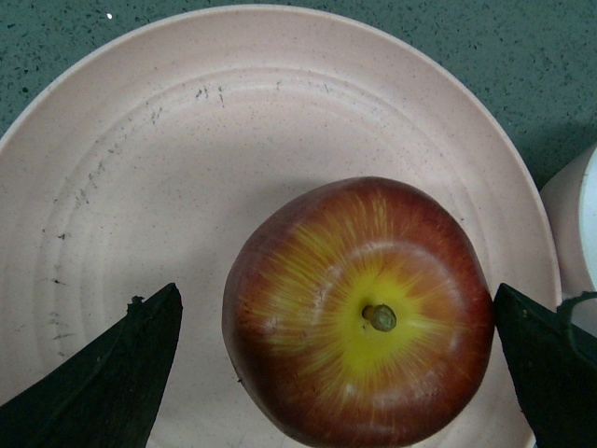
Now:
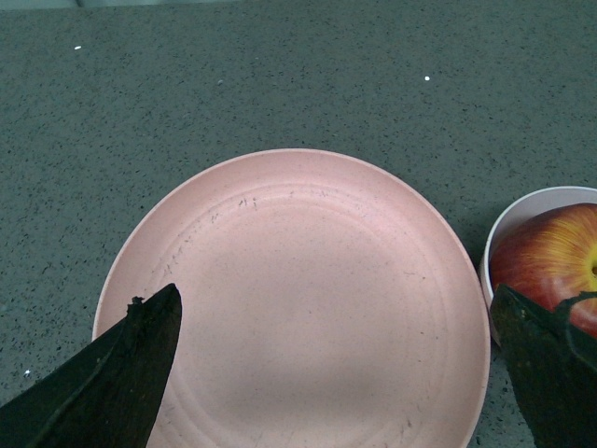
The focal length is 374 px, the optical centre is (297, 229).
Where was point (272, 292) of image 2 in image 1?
hidden
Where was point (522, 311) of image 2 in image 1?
on the gripper
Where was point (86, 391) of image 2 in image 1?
on the gripper
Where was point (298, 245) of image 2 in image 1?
[288, 166]
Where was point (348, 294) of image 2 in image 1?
hidden
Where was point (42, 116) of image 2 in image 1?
out of view
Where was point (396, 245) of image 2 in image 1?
[429, 173]
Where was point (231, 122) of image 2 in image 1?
out of view
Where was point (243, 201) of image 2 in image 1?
[203, 90]
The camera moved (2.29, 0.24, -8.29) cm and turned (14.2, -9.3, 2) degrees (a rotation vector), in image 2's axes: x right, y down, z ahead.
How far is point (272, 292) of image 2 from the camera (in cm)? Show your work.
In image 1: hidden, so can't triangulate
Estimated depth ~ 23.9 cm
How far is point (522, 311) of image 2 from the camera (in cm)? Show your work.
In image 1: it moves with the camera, so can't triangulate
Estimated depth ~ 8.8 cm
